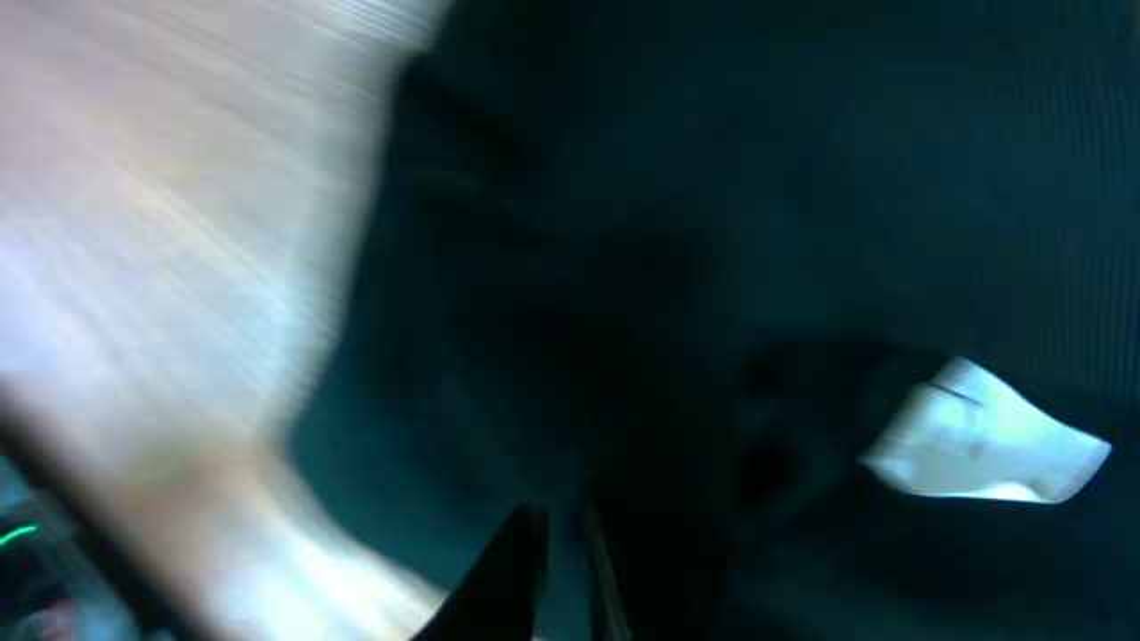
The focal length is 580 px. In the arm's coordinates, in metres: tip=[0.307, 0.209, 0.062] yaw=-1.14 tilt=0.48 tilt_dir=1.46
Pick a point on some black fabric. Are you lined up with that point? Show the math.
Black fabric: at (738, 203)
Spot straight below the gripper: (666, 408)
Error right in the picture ≈ 0.015 m
Error up in the picture ≈ 0.054 m
Picture right, in the arm's axes = (cos(yaw), sin(yaw)) = (cos(-1.14), sin(-1.14)) = (0.418, -0.909)
Picture up, in the arm's axes = (-sin(yaw), cos(yaw)) = (0.909, 0.418)
Move = error right · picture right + error up · picture up = 0.015 · (0.418, -0.909) + 0.054 · (0.909, 0.418) = (0.055, 0.009) m
Goal = tip + move = (0.307, 0.209) + (0.055, 0.009) = (0.362, 0.218) m
Distance to move = √(0.055² + 0.009²) = 0.056 m
Lined up (within 0.02 m)? 0.056 ≥ 0.02, so no
